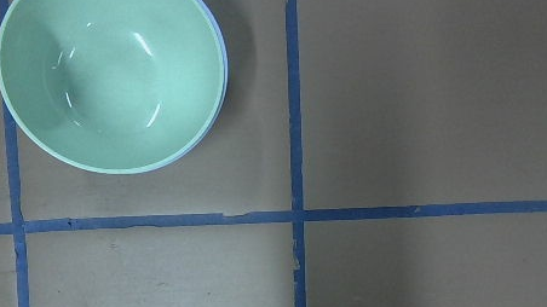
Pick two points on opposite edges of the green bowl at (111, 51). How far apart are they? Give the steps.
Physical span ≈ 16.0 cm
Edges: (6, 13), (216, 118)
Span in pixels = √((216 - 6)² + (118 - 13)²) = 235 px
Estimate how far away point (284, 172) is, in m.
0.48
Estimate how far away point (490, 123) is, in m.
0.48
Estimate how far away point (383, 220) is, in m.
0.48
